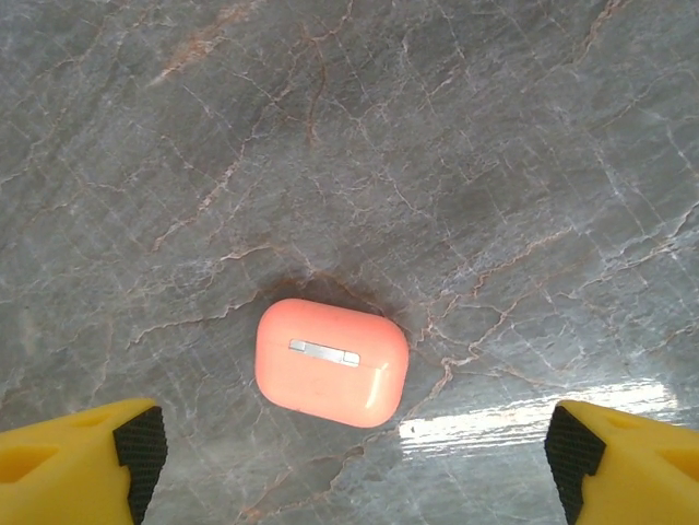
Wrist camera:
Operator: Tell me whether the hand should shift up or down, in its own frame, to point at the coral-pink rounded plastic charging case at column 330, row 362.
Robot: down
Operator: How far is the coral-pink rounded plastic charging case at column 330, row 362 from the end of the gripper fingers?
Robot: 64 mm
